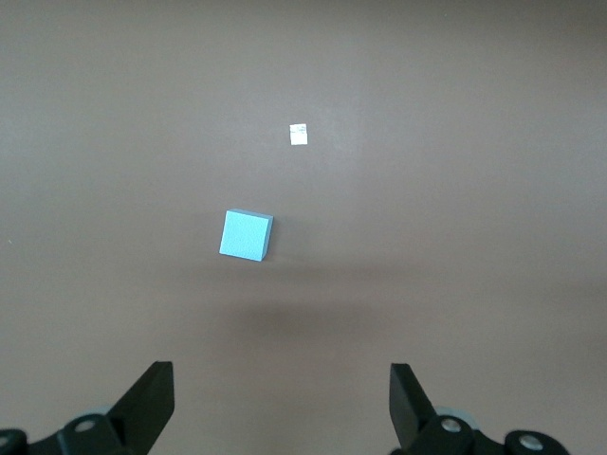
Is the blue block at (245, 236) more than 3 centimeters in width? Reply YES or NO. YES
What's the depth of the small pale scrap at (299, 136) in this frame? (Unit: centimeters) 55.0 centimeters
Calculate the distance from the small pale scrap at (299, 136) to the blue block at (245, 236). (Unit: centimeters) 17.2 centimeters
